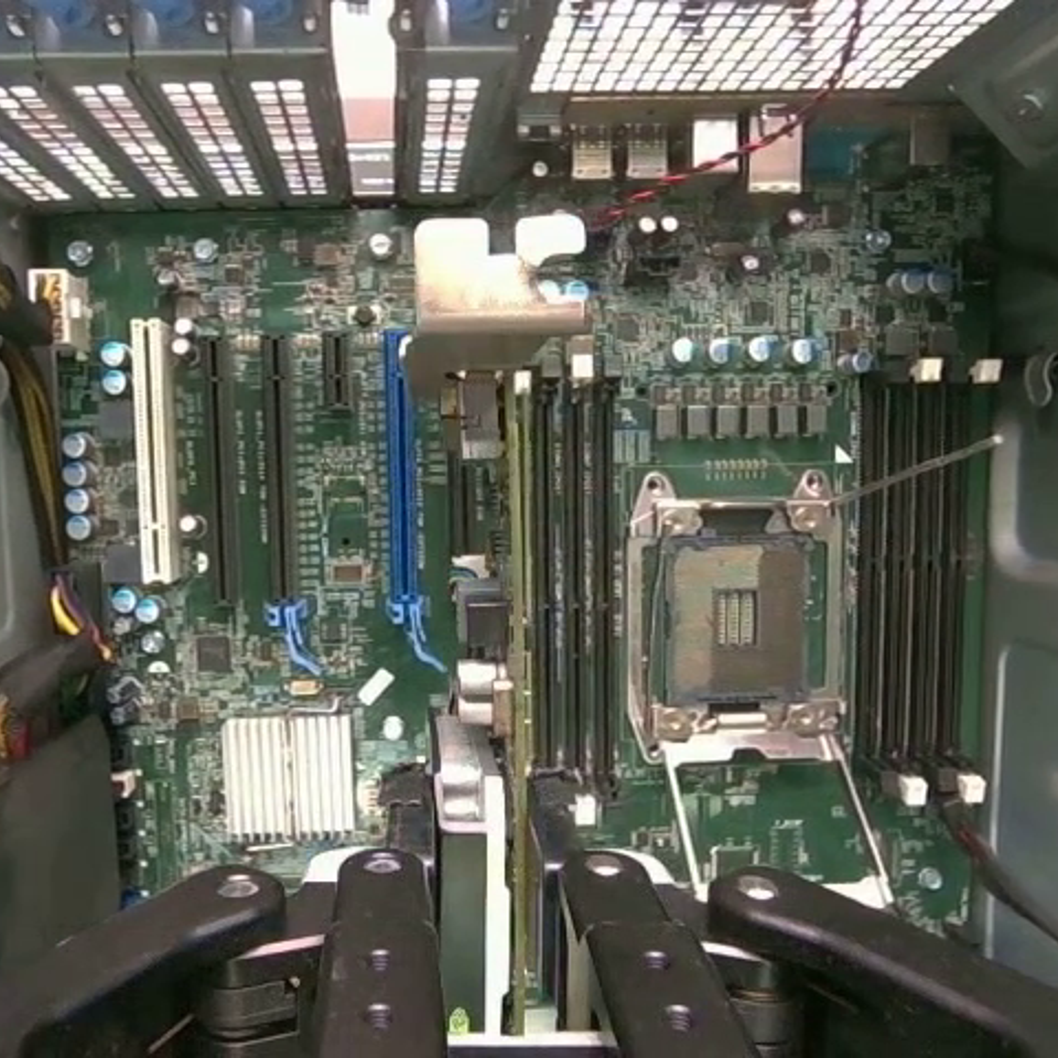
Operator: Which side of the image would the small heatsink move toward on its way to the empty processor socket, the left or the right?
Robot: Right
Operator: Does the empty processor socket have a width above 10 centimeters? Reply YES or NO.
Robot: NO
